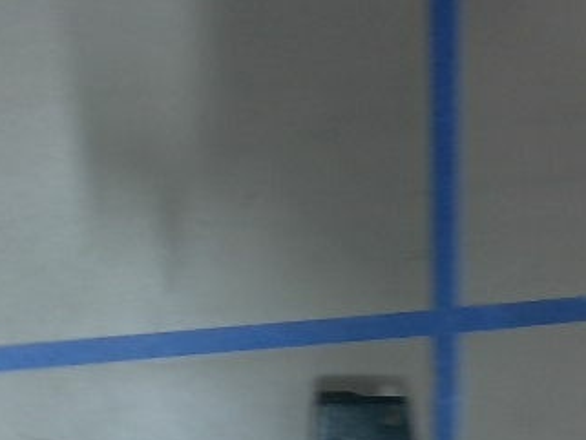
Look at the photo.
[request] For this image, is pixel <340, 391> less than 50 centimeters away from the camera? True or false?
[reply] true
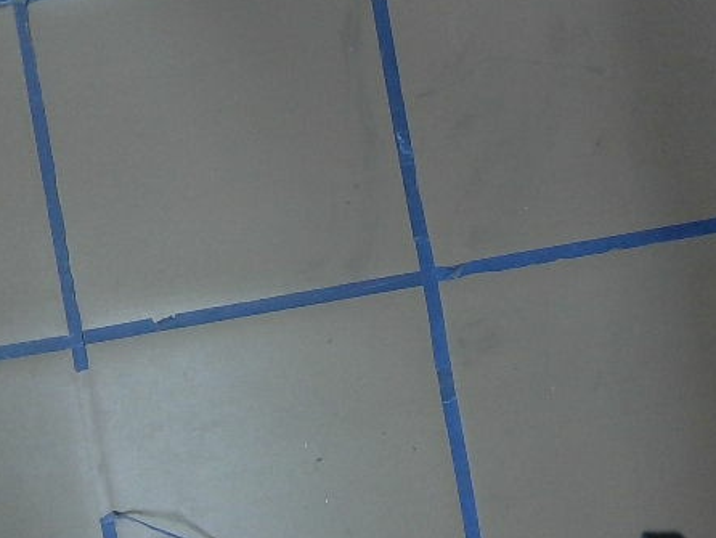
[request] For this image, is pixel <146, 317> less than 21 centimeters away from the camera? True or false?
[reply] false
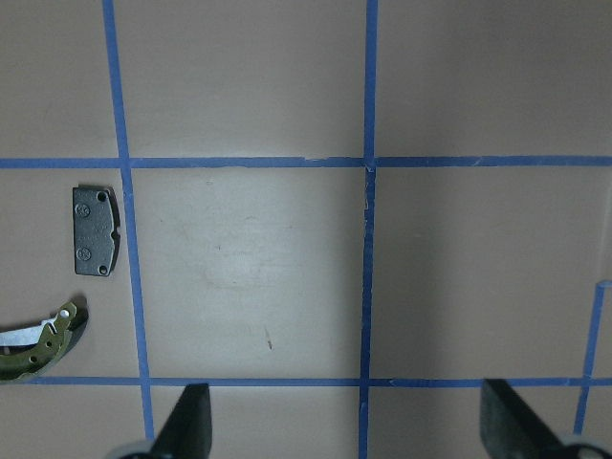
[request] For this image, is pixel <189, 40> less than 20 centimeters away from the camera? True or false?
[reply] false
